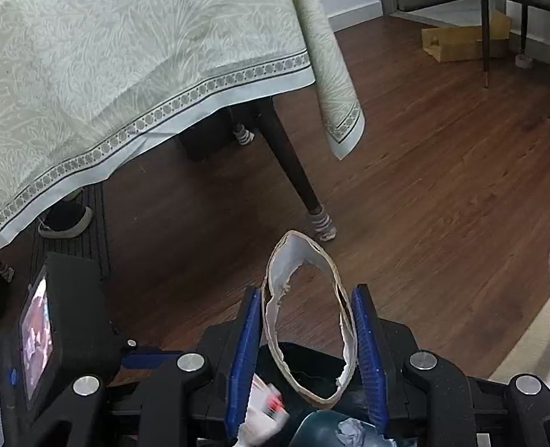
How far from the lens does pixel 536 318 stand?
1.802ft

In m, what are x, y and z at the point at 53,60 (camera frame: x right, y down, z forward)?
(-0.263, -0.182, 0.322)

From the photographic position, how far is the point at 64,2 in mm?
290

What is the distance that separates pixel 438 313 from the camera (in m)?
0.638

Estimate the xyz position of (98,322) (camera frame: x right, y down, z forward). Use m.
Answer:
(-0.079, 0.045, 0.140)

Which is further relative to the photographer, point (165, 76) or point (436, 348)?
point (436, 348)

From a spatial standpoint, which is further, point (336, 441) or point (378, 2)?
point (378, 2)

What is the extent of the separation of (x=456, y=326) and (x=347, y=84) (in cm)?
49.2

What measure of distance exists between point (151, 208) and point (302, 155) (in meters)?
0.508

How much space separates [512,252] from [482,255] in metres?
0.076

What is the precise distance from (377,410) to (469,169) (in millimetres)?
961

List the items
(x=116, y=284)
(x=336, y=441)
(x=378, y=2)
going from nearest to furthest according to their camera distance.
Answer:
(x=336, y=441) → (x=116, y=284) → (x=378, y=2)

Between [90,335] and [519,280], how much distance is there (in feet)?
2.527

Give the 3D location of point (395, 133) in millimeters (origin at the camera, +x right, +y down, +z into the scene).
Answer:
(375, -281, 1042)

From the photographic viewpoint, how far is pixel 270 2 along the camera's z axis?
0.386m

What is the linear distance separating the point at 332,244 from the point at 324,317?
18.8 centimetres

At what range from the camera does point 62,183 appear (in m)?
0.431

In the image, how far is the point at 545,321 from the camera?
0.537m

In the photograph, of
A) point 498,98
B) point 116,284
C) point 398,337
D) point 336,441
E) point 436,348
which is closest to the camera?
point 398,337

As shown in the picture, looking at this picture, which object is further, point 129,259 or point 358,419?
point 129,259

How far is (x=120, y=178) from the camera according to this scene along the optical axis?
1.273m

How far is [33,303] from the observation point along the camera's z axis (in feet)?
0.494

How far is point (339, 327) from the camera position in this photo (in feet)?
2.243
